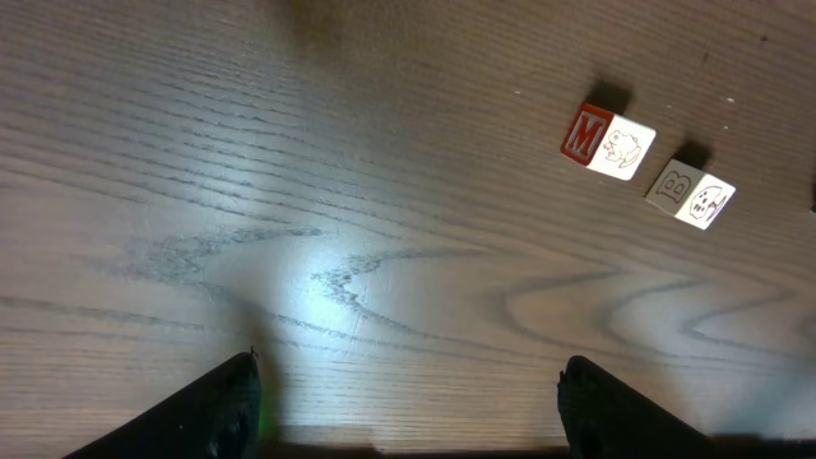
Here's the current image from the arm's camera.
The separation between the fingertips and the block located at column 607, row 142 measures 18 cm.
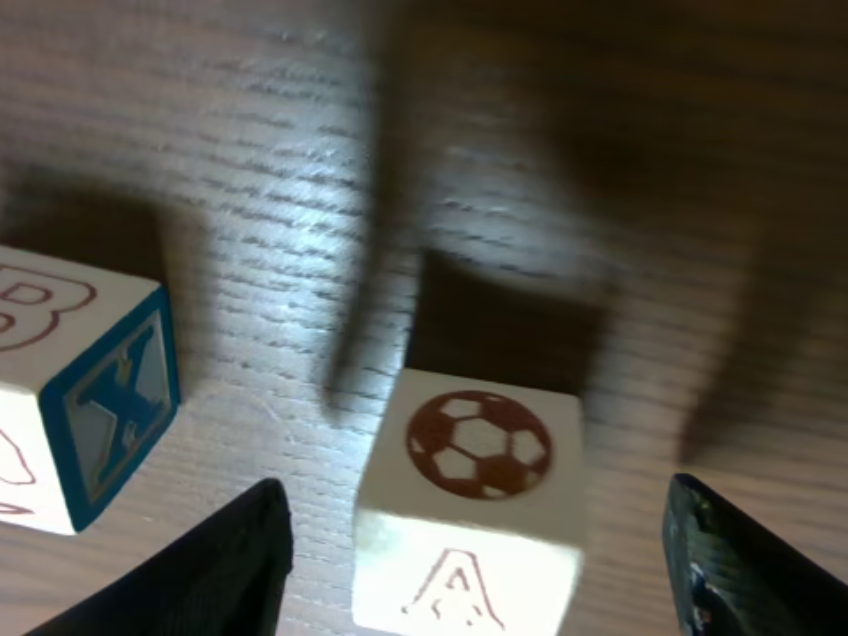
The separation between the fingertips and the block located at column 41, row 370 measures 6 cm.
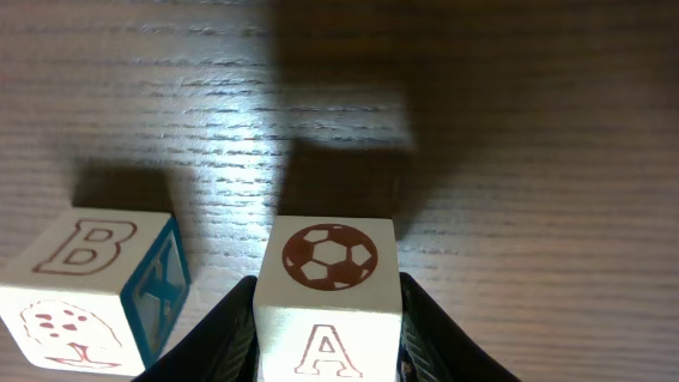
The separation between the fingertips and the block located at column 88, row 296 measures 5 cm.
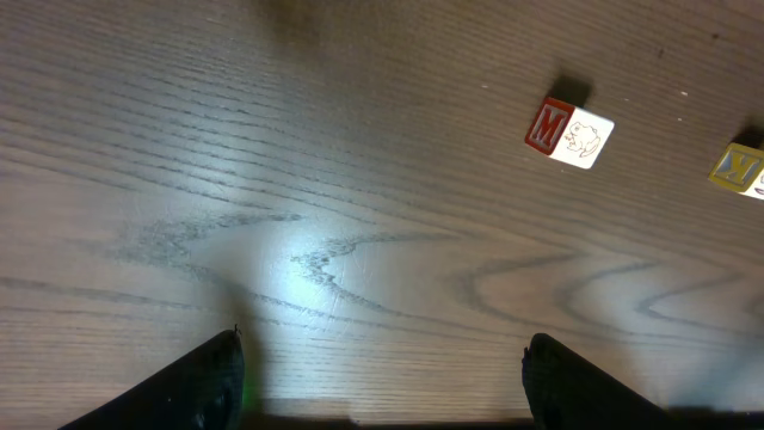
The separation between the fingertips and the block located at column 568, row 133 measures 18 cm.
